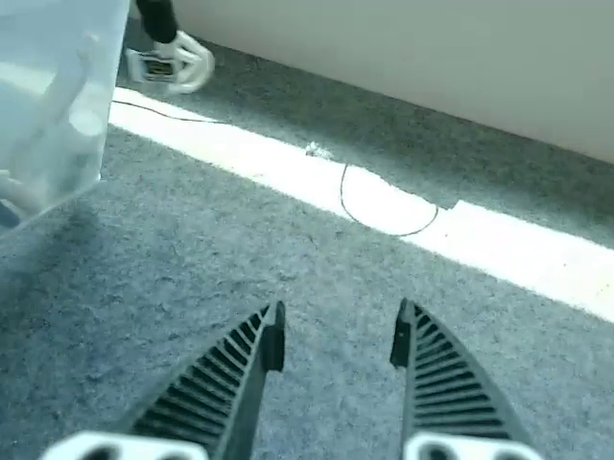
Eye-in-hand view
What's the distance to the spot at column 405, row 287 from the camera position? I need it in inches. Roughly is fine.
14 in

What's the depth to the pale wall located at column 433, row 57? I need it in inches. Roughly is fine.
18 in

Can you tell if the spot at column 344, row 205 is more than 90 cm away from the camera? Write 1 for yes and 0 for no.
0

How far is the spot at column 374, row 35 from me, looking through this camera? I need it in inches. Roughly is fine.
18 in

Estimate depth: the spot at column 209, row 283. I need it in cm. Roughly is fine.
34 cm

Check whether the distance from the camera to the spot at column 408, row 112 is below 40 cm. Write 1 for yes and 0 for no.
0

